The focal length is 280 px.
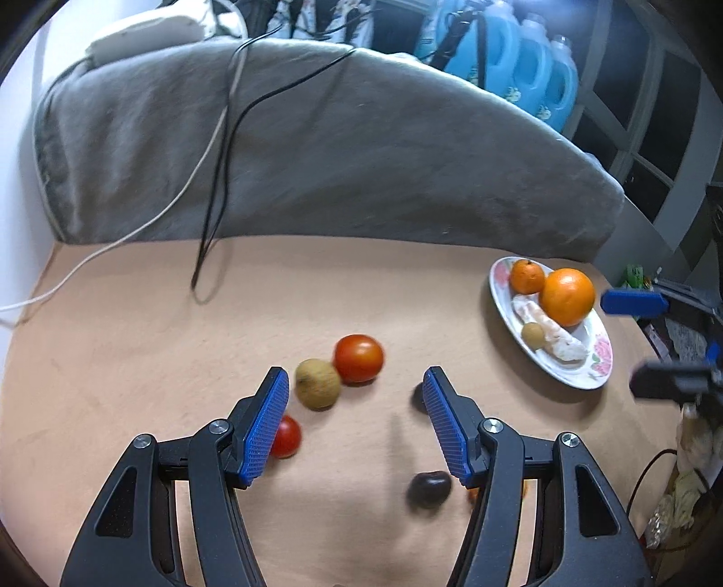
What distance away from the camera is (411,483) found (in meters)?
0.137

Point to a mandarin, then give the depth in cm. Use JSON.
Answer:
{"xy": [527, 277], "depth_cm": 24.5}

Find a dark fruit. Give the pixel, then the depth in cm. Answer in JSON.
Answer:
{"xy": [428, 489], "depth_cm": 12.3}

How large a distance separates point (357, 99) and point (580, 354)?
31.4 cm

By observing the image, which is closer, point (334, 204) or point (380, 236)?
point (334, 204)

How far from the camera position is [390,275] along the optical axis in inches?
10.24

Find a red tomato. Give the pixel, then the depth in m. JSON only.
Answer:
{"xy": [358, 358], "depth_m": 0.167}

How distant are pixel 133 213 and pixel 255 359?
0.653 ft

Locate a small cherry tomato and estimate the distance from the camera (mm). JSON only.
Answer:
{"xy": [285, 437], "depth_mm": 131}

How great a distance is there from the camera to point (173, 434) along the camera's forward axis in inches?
4.90

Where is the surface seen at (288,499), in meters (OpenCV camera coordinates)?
(-0.037, 0.109, 0.119)

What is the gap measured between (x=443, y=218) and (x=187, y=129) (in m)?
0.273

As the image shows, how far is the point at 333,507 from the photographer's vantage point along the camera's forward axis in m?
0.121

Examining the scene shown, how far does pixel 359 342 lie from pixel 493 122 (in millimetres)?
243

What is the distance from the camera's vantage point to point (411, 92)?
181mm

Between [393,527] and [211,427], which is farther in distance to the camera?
[393,527]

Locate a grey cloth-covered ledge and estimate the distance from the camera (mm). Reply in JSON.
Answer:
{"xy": [316, 149], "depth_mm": 210}

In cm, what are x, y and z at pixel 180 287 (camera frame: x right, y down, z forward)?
(-14.6, -1.0, 19.7)

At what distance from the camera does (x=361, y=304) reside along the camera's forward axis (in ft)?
0.747

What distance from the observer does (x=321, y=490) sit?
0.127m

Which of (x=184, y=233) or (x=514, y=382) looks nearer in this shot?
(x=514, y=382)

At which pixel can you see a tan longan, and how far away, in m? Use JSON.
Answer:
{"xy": [317, 384], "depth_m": 0.150}

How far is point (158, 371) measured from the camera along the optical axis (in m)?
0.147
